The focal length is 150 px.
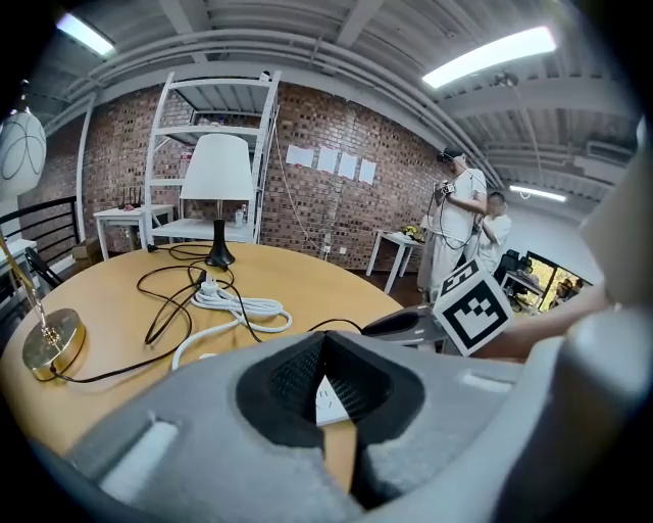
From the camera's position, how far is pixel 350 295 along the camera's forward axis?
420 millimetres

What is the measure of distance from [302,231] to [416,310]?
5.953ft

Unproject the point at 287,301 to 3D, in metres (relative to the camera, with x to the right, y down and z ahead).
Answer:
(-0.090, 0.099, 0.341)

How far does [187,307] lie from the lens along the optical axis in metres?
0.239

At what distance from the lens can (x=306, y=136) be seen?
1.492 metres

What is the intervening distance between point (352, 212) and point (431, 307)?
77.47 inches

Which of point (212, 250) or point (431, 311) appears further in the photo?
point (212, 250)

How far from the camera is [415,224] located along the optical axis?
2.479 m

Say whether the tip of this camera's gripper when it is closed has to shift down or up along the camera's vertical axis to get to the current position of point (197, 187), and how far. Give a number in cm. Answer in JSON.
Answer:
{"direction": "up", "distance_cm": 22.6}

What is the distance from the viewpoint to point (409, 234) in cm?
219.9

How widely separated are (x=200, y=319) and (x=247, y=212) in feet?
4.737

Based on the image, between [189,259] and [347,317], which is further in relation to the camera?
[189,259]

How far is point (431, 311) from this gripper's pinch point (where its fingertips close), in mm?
167

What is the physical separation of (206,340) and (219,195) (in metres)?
0.311

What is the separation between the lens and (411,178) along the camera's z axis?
2.116 metres

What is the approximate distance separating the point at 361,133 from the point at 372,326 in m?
2.268

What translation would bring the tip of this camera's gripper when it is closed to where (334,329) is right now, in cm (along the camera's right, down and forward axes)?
(0.7, 8.6, 17.8)

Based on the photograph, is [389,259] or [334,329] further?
[389,259]

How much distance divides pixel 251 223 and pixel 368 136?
185.1cm

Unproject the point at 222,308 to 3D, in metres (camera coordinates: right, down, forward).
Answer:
(-0.202, 0.098, 0.260)

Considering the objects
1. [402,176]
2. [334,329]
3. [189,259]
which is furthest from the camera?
[402,176]

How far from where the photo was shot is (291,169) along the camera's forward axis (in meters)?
1.593

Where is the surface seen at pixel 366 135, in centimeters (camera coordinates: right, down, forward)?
(53.0, -162.5, 167.6)

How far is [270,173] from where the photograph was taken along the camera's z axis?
1.542m

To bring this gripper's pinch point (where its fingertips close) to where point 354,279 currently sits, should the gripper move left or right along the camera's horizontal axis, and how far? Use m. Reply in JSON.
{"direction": "right", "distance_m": 0.089}

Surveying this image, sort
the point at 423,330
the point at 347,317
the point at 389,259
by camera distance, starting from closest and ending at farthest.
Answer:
the point at 423,330 → the point at 347,317 → the point at 389,259

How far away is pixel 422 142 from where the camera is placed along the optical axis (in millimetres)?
1929
